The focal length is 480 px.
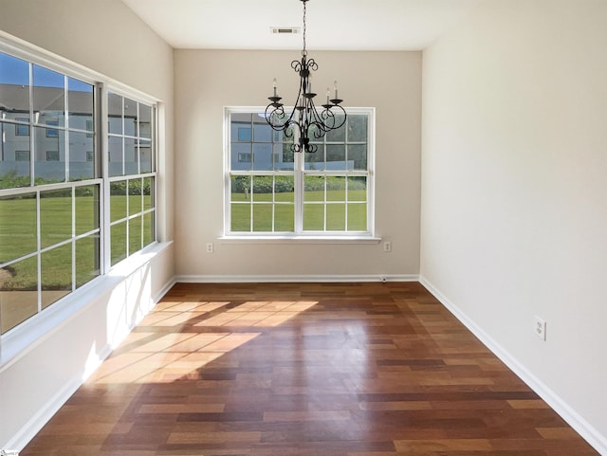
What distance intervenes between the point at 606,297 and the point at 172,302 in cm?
378

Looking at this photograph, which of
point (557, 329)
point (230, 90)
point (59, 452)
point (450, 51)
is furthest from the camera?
point (230, 90)

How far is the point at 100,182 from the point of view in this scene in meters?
3.58

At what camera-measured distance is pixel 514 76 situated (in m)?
3.30

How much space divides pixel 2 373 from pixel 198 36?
12.4 ft

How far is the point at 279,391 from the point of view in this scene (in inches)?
117

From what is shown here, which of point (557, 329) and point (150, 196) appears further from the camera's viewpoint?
point (150, 196)

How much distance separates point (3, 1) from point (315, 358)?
2.77m

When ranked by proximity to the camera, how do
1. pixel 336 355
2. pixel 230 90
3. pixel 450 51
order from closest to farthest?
1. pixel 336 355
2. pixel 450 51
3. pixel 230 90

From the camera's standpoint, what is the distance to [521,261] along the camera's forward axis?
323 centimetres

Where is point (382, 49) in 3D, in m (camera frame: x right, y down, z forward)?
(0.89, -2.01, 5.46)

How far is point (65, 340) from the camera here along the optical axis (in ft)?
9.38

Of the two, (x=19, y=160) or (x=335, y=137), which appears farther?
(x=335, y=137)

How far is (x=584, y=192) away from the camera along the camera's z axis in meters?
2.52

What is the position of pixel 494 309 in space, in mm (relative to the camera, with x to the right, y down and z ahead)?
(1444, 616, 3664)

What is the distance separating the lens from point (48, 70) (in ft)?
9.36

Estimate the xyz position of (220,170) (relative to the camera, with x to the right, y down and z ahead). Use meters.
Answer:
(-0.96, -0.67, 5.61)

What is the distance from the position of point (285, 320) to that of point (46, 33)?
2.82 metres

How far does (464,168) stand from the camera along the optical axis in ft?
14.1

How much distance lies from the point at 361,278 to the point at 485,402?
298cm

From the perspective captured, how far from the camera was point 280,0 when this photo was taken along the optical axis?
12.5 feet

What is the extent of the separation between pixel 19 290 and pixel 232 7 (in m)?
2.75

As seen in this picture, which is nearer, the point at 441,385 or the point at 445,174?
the point at 441,385
